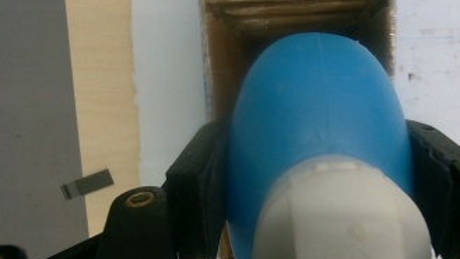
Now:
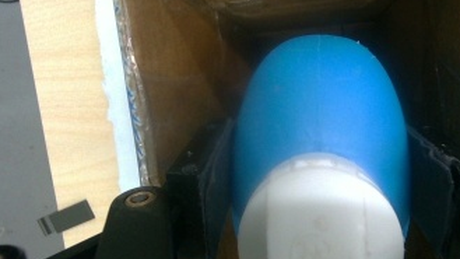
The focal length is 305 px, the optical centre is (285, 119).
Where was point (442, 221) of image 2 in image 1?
on the gripper
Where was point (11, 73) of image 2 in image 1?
[0, 62]
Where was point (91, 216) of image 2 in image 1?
[111, 182]
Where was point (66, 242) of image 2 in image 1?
[88, 205]
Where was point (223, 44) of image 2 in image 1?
[240, 52]
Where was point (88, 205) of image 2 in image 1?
[109, 173]
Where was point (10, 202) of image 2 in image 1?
out of view
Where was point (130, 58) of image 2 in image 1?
[207, 59]
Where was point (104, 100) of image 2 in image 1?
[130, 88]
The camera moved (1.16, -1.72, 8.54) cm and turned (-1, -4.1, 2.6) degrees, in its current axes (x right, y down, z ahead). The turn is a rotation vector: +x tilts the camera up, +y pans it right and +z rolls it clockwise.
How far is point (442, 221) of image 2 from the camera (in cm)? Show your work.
Match in image 1: it moves with the camera, so can't triangulate
Estimated depth: about 7.5 cm
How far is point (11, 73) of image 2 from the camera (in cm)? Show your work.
Match in image 1: (0, 62)
Lens distortion: small
With the camera's turn undone = (0, 62) rotated by (1, 4.1, -2.6) degrees = (35, 72)
Disparity in x = 35 - 11 = 24 px
Pixels from centre = 35 - 285 = -250 px
Depth = (focal length * move right - pixels from centre * move ahead) / disparity = (305 * 1.16 - (-250) * 8.54) / 24 = (353.8 - (-2135)) / 24 = 2488.8 / 24 = 103.7 cm
